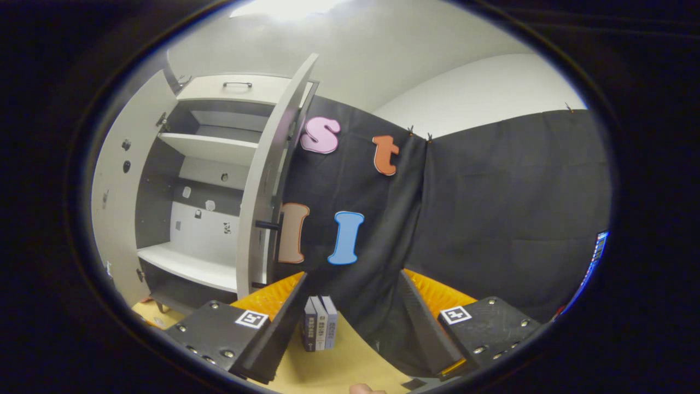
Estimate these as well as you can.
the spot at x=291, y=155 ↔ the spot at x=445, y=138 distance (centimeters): 89.3
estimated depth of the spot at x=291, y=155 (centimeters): 40.6
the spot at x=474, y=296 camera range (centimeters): 47.9
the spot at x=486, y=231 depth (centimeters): 55.2
